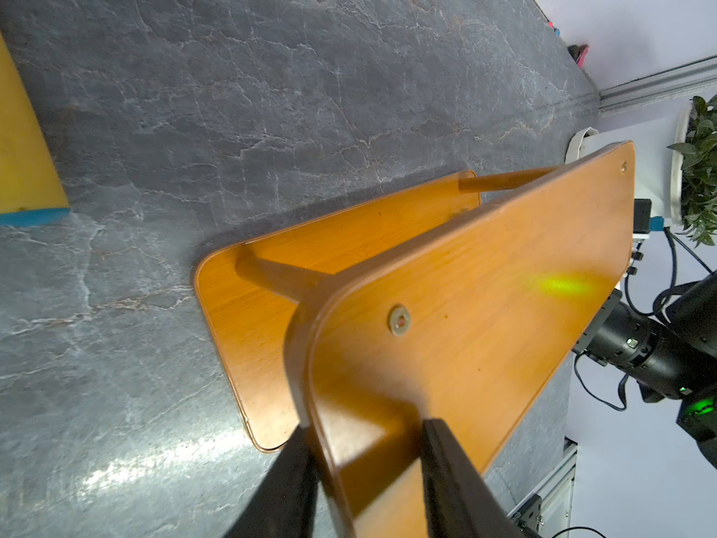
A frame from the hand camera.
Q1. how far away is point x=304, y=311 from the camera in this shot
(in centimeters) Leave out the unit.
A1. 7.0

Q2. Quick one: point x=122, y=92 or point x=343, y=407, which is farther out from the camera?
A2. point x=122, y=92

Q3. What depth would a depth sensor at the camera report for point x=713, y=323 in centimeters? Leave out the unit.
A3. 23.2

